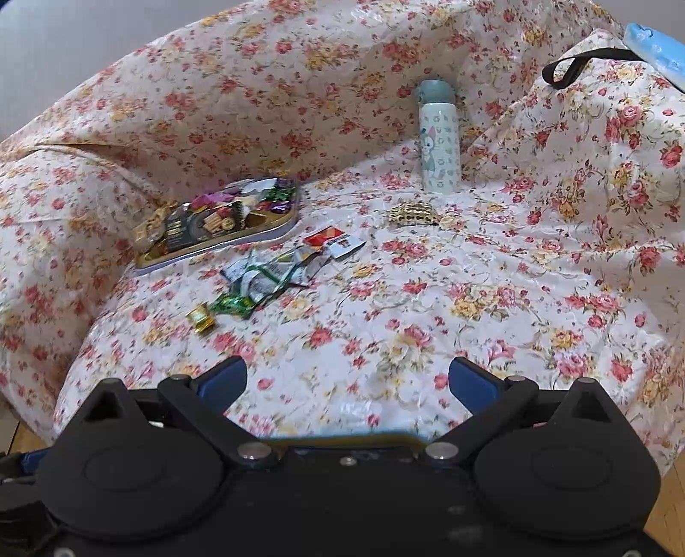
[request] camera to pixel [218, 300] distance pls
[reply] Roughly 355 mm
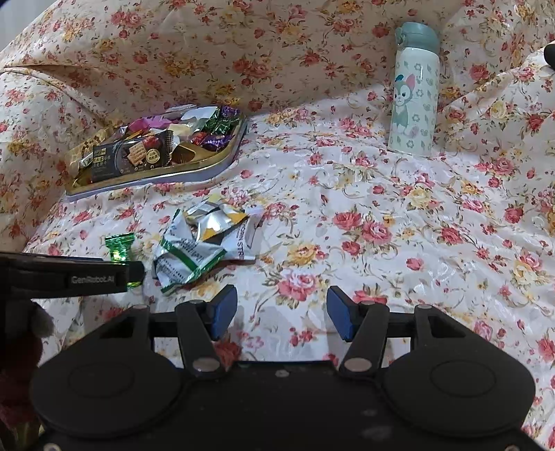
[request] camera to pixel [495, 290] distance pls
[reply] Roughly 159 mm
